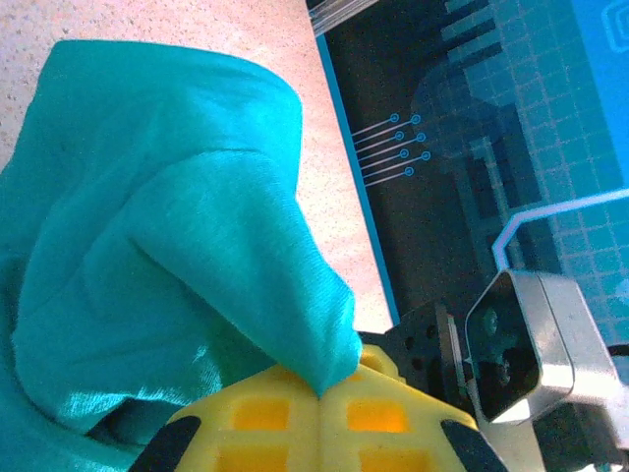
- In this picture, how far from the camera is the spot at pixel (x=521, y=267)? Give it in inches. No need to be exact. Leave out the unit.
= 26
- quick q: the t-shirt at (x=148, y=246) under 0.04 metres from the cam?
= No.
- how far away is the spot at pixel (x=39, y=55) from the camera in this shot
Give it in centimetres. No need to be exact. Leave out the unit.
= 29
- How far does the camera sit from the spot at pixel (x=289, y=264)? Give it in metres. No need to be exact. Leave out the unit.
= 0.08
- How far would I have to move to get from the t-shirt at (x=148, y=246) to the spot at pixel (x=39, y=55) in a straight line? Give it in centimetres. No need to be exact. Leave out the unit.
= 31
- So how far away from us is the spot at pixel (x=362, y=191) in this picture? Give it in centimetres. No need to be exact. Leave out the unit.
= 78
